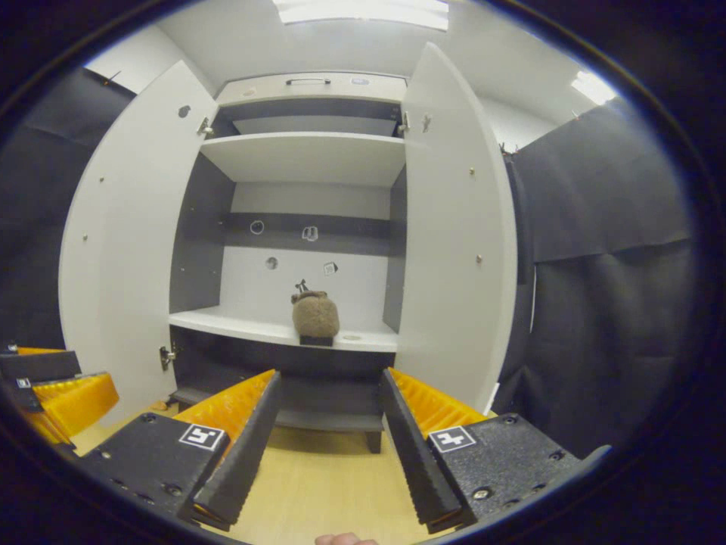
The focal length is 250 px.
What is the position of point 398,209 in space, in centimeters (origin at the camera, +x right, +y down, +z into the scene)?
(8.4, -16.2, 53.2)

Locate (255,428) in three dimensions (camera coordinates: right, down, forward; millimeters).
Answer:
(-45, 78, 78)

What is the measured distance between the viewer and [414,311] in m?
0.312

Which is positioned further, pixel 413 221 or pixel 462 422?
pixel 413 221

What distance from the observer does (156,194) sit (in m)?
0.268

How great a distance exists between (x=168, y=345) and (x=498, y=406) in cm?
125.0

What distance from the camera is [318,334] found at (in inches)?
12.46

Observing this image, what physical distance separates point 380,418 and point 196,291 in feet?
1.652

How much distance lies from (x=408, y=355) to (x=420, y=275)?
0.393 ft

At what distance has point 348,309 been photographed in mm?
633

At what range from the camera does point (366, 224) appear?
64.3cm

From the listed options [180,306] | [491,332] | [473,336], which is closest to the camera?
[491,332]

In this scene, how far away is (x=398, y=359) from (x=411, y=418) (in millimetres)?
266

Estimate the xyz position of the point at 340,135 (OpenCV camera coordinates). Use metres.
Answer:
(-0.033, -0.299, 0.398)

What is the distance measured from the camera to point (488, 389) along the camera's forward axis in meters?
0.131

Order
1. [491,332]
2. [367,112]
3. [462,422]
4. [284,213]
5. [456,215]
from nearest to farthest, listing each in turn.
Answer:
[462,422] → [491,332] → [456,215] → [367,112] → [284,213]

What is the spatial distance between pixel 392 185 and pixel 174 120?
0.555 m

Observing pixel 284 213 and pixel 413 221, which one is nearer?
pixel 413 221

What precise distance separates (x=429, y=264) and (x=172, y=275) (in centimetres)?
44.7

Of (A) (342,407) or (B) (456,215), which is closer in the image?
(B) (456,215)

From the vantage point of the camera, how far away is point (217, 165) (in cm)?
47.0

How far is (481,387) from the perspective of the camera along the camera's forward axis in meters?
0.135

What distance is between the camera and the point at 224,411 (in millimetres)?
82
